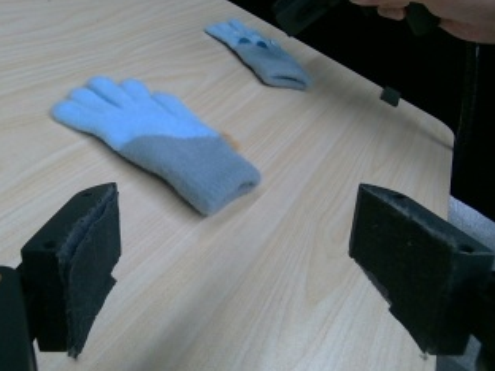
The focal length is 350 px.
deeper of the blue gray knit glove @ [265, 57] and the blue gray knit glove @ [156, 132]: the blue gray knit glove @ [265, 57]
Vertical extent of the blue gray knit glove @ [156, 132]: 0.019 meters
